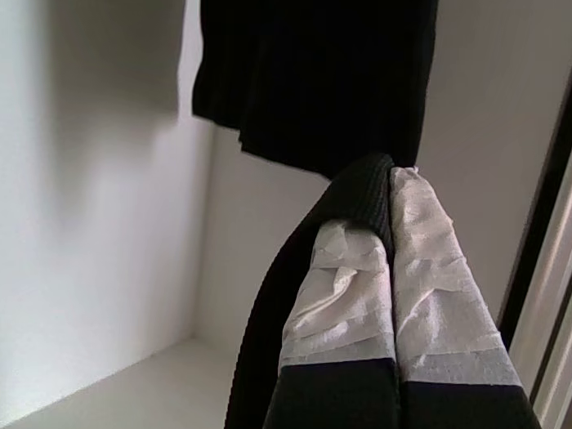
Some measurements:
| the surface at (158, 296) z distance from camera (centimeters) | 81.0 |
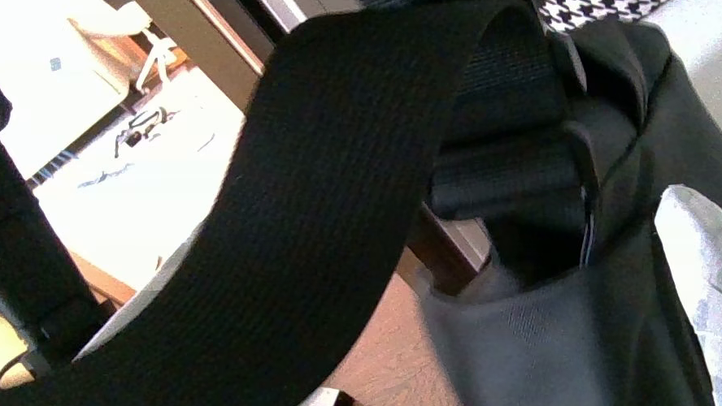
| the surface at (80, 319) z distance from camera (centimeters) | 47.4 |
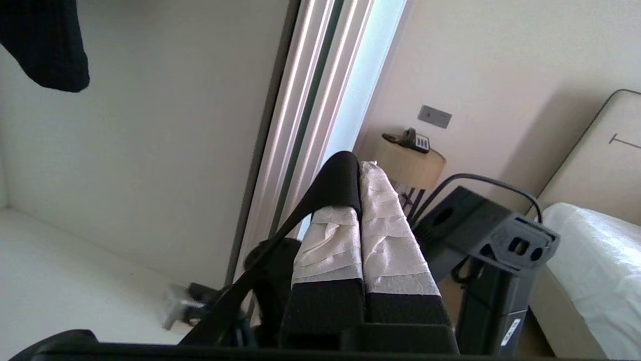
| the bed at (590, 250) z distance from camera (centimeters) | 153.1 |
